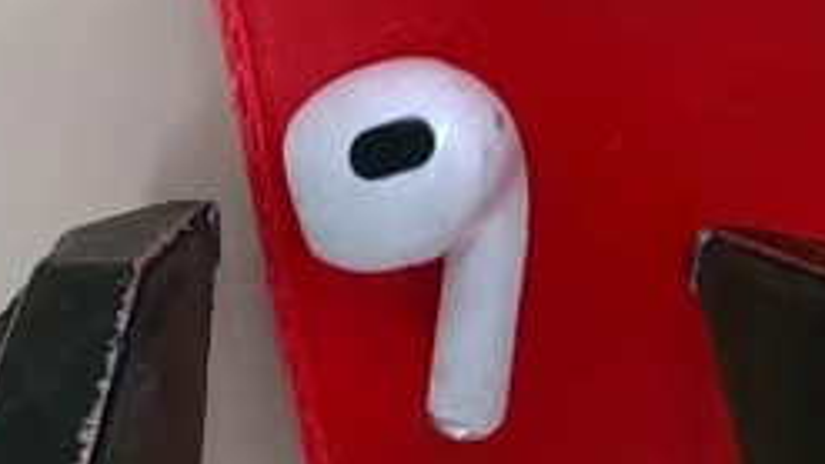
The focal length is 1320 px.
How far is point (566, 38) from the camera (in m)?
0.105
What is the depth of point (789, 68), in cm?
10.7
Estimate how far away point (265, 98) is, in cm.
10.6
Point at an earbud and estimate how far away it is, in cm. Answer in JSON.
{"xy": [405, 168], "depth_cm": 9.7}
